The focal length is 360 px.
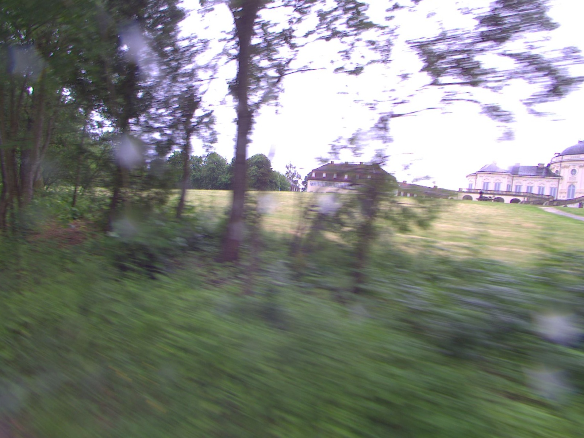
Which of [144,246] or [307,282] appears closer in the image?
[144,246]

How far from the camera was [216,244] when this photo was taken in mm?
7077

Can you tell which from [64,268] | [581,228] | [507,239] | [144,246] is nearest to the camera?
[144,246]

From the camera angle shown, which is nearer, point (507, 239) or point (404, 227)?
point (404, 227)

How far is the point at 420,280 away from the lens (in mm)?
4541

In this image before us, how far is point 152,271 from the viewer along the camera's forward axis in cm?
454

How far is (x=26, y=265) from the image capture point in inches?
212

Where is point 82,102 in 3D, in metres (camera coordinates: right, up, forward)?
(-4.48, 2.39, 7.75)

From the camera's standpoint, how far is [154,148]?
7.98 metres

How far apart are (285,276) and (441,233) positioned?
9.81m

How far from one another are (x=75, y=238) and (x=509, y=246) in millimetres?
11746

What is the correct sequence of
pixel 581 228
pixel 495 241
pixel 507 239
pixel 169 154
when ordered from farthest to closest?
pixel 581 228, pixel 507 239, pixel 495 241, pixel 169 154

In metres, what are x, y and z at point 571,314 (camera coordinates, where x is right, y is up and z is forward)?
(3.00, -0.99, 3.86)

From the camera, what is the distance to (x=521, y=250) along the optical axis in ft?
34.5

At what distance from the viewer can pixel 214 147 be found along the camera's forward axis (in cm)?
829

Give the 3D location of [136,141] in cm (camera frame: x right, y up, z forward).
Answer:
(-331, 158, 768)

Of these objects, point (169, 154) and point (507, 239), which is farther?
point (507, 239)

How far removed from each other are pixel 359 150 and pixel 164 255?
4713mm

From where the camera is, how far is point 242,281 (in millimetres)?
5166

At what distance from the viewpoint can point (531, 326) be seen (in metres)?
3.59

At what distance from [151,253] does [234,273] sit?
134 cm

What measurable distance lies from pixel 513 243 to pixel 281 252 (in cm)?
900

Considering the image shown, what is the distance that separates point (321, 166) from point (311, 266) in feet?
7.90
